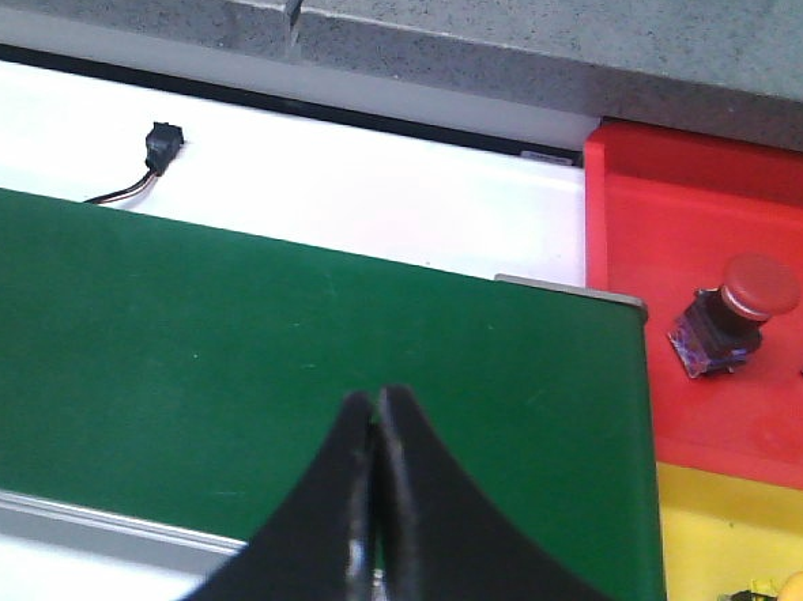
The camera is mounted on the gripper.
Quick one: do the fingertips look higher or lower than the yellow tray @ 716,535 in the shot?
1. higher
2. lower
1. higher
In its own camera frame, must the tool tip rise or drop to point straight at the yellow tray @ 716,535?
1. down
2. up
1. down
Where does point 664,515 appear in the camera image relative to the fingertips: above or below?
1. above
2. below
2. below
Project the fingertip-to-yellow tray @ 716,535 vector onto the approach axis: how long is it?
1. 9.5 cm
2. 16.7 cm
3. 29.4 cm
2. 16.7 cm
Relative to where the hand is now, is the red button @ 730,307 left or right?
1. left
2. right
2. right
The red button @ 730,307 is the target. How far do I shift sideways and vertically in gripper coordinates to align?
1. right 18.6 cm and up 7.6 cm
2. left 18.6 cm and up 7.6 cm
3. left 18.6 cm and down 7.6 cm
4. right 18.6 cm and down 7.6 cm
4. right 18.6 cm and down 7.6 cm
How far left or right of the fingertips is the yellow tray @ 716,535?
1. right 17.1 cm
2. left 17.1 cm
1. right 17.1 cm
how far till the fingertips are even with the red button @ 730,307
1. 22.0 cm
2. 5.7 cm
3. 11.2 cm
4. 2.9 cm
1. 22.0 cm
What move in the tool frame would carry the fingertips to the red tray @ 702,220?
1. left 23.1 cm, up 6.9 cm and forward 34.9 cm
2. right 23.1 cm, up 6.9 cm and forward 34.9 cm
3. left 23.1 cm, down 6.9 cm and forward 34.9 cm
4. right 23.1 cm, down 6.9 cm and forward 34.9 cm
4. right 23.1 cm, down 6.9 cm and forward 34.9 cm
